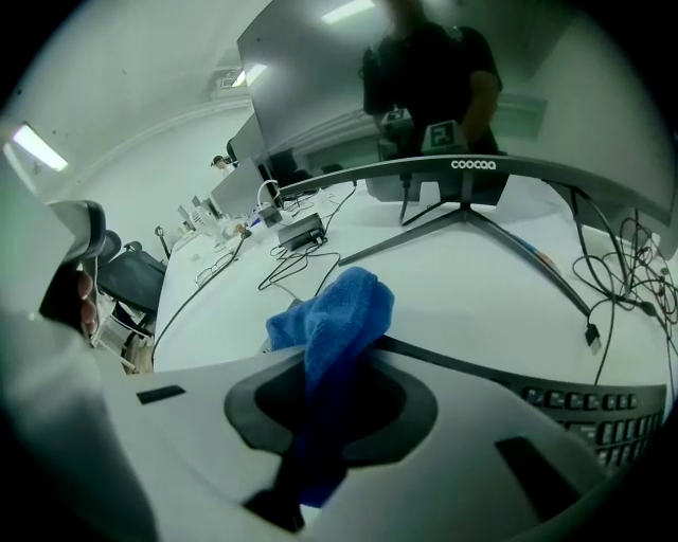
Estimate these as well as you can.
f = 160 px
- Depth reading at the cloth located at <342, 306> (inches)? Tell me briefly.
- 3.8 inches or so.
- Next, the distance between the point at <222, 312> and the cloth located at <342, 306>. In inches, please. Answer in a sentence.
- It's about 10.3 inches.
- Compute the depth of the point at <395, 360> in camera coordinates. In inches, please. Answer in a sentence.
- I'd estimate 3.2 inches.
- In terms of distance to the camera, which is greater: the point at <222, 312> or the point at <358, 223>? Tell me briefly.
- The point at <358, 223>, I'd say.
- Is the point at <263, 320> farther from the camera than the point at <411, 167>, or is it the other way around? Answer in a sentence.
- The point at <263, 320>, it's more distant.
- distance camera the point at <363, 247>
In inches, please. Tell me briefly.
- Looks like 10.3 inches.
